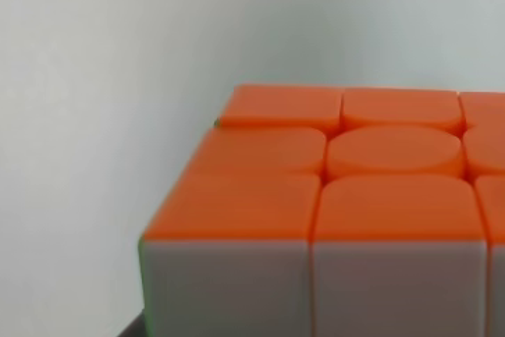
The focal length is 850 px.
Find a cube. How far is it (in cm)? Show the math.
Pixel: (399, 238)
Opposite edges: (313, 280), (484, 280)
Span in the image = 484 - 313 = 171 px
Physical span ≈ 1.7 cm
Distance from the camera = focal length · physical span / span in the image = 850 · 1.7 / 171 = 8.5 cm
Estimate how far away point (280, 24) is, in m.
0.424
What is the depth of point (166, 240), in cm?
8.3
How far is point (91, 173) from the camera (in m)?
0.352
